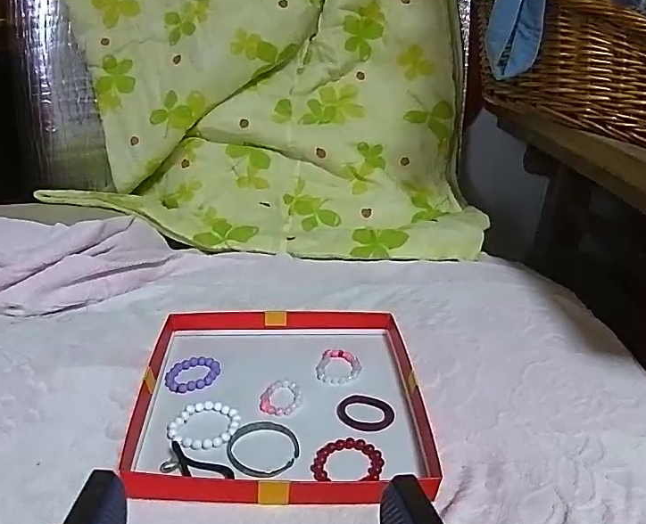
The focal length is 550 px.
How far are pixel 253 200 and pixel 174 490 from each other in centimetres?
66.6

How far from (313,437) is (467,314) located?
0.334 metres

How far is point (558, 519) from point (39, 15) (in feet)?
4.270

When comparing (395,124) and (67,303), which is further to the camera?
(395,124)

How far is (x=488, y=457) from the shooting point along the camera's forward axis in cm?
47.6

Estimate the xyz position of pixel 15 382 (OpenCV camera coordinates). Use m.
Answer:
(-0.340, 0.128, 0.528)

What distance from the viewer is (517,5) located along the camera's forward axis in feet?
2.355

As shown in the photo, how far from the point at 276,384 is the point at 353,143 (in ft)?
1.995

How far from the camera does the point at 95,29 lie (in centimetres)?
100.8

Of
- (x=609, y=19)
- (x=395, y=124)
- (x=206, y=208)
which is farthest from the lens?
(x=395, y=124)

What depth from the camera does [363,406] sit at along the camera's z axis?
0.525 m

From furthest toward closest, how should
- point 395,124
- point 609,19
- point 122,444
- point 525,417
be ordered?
point 395,124
point 609,19
point 525,417
point 122,444

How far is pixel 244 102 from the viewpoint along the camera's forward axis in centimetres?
105.1

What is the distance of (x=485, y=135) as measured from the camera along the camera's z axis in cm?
120.1

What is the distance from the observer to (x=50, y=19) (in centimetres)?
103.9

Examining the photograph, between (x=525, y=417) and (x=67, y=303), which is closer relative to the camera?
(x=525, y=417)

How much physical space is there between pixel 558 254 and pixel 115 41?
1097mm

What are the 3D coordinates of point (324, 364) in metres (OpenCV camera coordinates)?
(0.002, 0.110, 0.579)

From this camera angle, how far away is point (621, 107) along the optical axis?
2.380ft

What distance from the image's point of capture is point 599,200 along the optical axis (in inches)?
46.33

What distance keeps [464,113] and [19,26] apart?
3.315 feet

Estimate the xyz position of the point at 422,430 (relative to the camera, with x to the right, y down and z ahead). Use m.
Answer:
(0.095, 0.153, 0.484)

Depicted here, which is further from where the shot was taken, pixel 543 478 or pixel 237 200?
pixel 237 200
